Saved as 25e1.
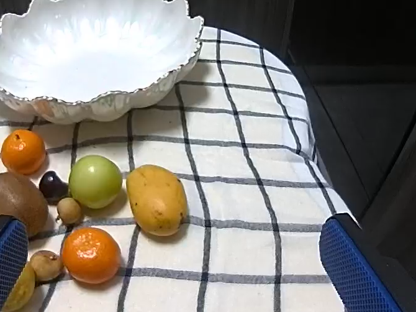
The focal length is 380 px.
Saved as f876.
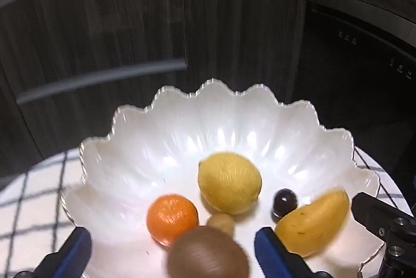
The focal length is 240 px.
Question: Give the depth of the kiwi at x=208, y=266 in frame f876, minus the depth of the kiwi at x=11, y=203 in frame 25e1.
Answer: -14.1 centimetres

